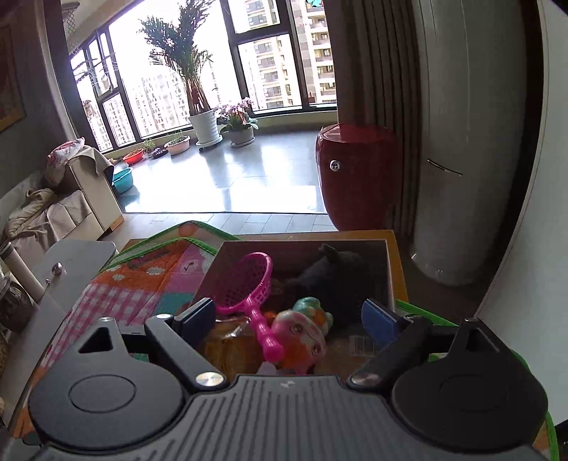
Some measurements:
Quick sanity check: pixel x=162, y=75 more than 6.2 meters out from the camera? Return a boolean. False
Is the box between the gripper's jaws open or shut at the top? The box is open at the top.
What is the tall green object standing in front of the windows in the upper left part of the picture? It is a tall potted plant in a white pot.
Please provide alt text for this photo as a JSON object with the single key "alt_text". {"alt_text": "A black gripper above an open box of assorted items on a table, with a bright, tiled window area in the background."}
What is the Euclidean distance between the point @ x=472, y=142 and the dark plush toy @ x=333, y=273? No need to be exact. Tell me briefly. Approximately 0.6 meters.
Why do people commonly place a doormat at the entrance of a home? A doormat lets people wipe dirt and moisture from their shoes before they enter.
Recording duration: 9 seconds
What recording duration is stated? 9 seconds
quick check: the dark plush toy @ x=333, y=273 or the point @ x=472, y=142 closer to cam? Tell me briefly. The dark plush toy, by the look of it.
